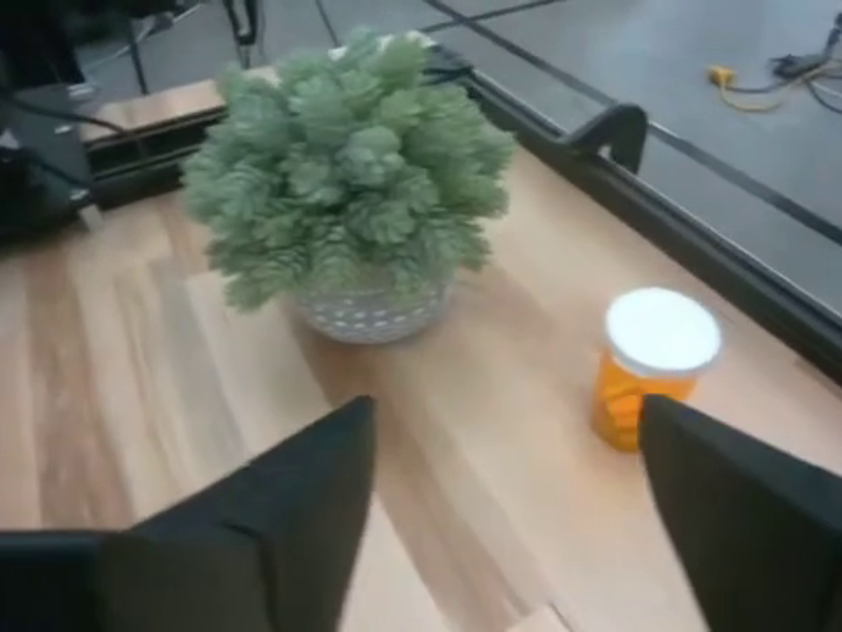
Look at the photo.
What is the forward (approach-axis) distance from the jaw tips to the spiky green plant? Give it in cm. Just the number. 13.5
What's the spacing between the jaw tips and the orange pill bottle? Give it in cm. Just the number. 13.8
I'm trying to aim at the spiky green plant — tell me the sideways and up/down shift. Give it in cm. 5.6 left, 3.1 up
